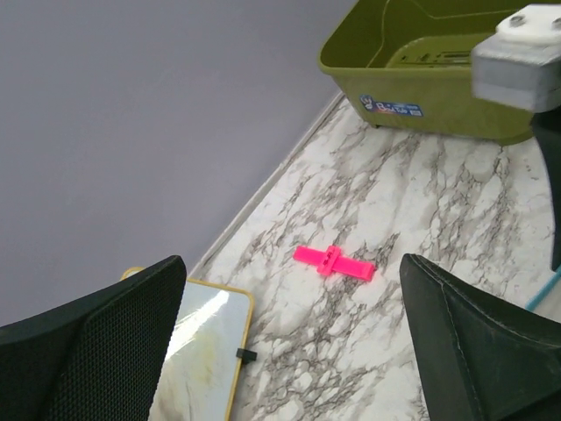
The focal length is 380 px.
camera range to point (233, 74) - 73.3 centimeters
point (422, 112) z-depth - 58.1 centimeters
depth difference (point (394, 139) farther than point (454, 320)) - 59.4 centimeters
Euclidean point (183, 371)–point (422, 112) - 53.1 centimeters
